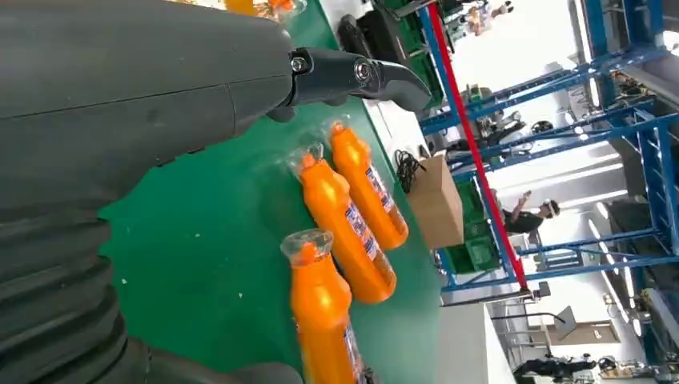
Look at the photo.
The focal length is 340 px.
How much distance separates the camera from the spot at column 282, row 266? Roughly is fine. The depth is 18 in.
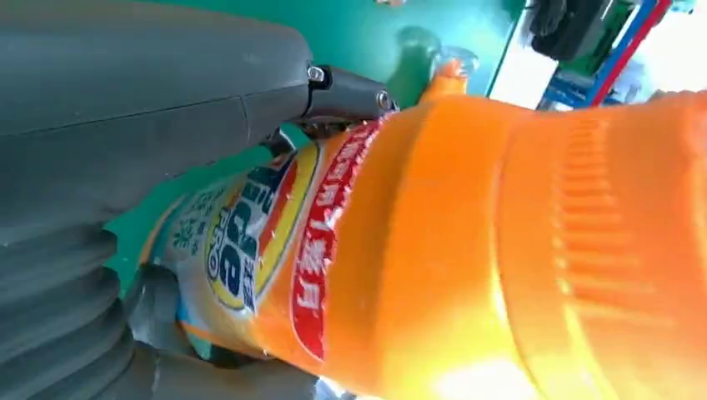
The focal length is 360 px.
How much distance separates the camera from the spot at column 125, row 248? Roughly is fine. The depth is 11 in.
